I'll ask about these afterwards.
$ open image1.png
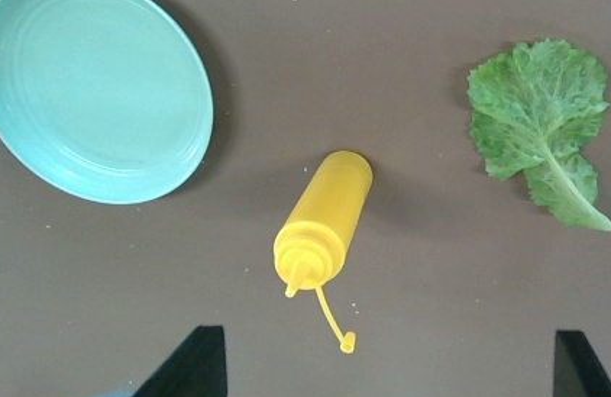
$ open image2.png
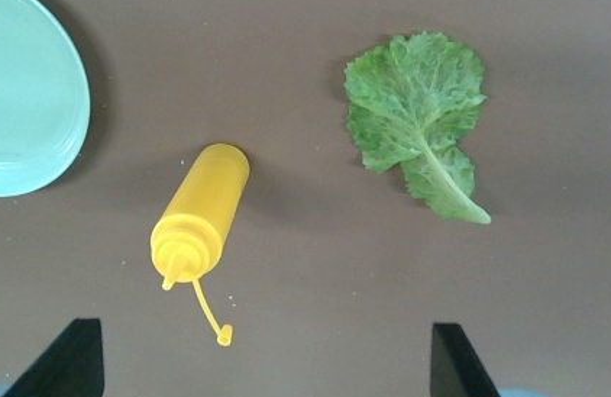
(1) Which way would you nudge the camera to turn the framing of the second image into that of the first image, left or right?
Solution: left
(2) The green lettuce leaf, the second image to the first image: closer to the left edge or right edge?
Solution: right edge
